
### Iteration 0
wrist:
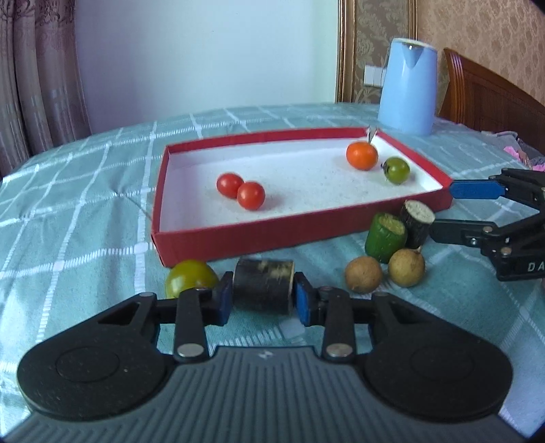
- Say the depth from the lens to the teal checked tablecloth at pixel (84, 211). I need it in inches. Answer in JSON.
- {"value_in": 9.4}

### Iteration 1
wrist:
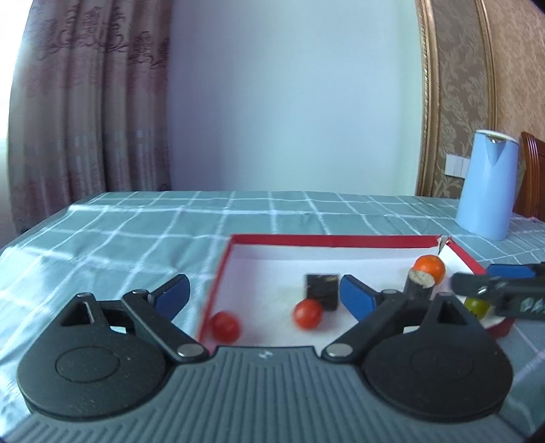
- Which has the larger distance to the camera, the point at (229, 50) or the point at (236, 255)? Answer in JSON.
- {"value": "point at (229, 50)"}
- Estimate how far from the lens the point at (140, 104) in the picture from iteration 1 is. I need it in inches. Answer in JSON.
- {"value_in": 39.1}
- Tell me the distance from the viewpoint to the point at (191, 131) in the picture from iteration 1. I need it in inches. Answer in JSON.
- {"value_in": 46.6}

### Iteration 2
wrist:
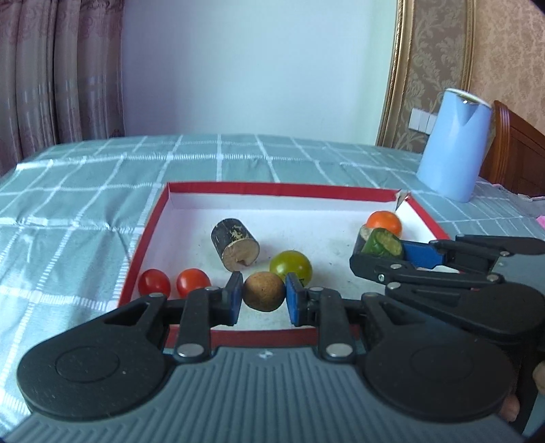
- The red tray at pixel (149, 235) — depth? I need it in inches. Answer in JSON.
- {"value_in": 8.3}

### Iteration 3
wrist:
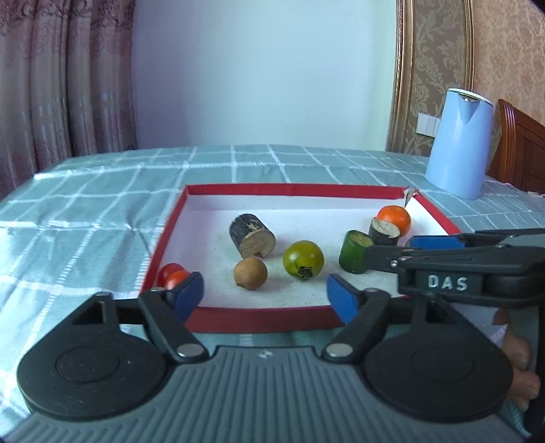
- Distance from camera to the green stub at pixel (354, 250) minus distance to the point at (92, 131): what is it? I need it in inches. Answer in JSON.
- {"value_in": -22.8}
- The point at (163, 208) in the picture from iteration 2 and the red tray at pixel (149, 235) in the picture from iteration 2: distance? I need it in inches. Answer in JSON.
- {"value_in": 2.0}
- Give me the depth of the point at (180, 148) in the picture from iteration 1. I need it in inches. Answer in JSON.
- {"value_in": 48.3}
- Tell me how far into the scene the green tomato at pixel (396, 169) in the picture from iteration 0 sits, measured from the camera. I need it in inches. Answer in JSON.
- {"value_in": 10.7}
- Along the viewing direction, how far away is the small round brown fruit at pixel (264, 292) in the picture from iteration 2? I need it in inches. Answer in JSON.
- {"value_in": 5.2}
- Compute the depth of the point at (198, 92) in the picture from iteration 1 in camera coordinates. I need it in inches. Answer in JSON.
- {"value_in": 43.7}
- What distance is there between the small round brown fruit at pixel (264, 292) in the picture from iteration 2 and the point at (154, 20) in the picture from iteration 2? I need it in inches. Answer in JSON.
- {"value_in": 49.4}
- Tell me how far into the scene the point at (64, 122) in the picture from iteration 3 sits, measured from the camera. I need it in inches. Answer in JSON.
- {"value_in": 26.0}
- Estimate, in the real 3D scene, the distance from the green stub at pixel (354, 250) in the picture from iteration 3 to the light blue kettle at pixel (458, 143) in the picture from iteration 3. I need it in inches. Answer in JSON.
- {"value_in": 16.4}
